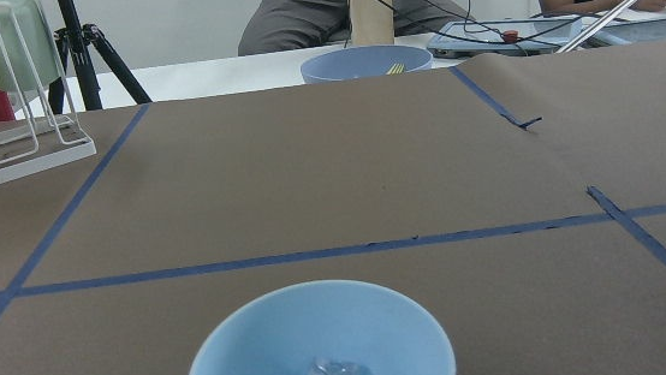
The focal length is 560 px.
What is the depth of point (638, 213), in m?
0.370
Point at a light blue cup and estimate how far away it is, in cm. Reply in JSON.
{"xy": [251, 363], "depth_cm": 18.6}
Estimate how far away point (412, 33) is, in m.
1.517
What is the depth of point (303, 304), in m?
0.195
